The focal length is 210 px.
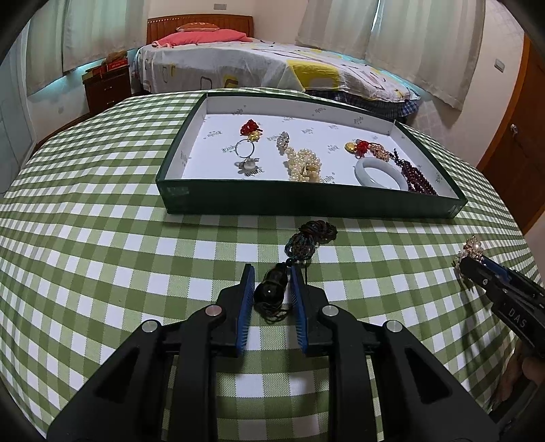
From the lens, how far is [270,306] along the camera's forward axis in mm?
112

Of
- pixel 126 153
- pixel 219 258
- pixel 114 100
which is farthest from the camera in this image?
pixel 114 100

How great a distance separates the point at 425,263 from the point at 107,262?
0.856 ft

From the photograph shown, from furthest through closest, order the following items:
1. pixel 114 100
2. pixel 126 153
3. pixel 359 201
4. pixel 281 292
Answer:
pixel 114 100 > pixel 126 153 > pixel 359 201 > pixel 281 292

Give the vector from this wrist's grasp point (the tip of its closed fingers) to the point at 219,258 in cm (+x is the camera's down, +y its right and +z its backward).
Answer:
(-0.9, -3.5, -0.3)

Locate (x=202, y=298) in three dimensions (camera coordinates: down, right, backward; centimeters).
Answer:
(4.7, -4.2, -11.4)

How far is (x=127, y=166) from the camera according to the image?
0.183 m

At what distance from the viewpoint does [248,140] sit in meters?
0.231

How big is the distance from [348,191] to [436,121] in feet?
5.765

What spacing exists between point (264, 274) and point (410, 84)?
180.5cm

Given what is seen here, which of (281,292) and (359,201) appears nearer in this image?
(281,292)

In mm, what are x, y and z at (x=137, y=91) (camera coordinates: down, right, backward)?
(-1314, -1387, -1517)

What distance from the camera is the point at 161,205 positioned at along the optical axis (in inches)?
6.12

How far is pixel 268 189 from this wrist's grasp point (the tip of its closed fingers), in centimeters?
5.5

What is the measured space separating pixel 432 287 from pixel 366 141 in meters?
0.211

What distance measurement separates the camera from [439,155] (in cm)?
34.7

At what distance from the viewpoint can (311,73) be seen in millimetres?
469

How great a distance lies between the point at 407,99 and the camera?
1.058 meters

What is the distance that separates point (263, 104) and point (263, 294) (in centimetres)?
27.2

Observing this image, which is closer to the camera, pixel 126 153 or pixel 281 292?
pixel 281 292

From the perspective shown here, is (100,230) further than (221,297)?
Yes

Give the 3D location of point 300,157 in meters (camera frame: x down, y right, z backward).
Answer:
(-0.059, 0.026, -0.191)

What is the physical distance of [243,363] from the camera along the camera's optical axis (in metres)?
0.093

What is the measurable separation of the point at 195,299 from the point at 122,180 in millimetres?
148

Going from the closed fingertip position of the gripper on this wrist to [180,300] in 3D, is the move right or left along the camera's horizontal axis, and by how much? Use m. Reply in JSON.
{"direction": "left", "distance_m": 0.055}

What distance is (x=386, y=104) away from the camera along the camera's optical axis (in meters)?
0.872

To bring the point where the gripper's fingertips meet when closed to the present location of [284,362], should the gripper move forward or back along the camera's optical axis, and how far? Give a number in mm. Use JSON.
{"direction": "back", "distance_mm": 34}
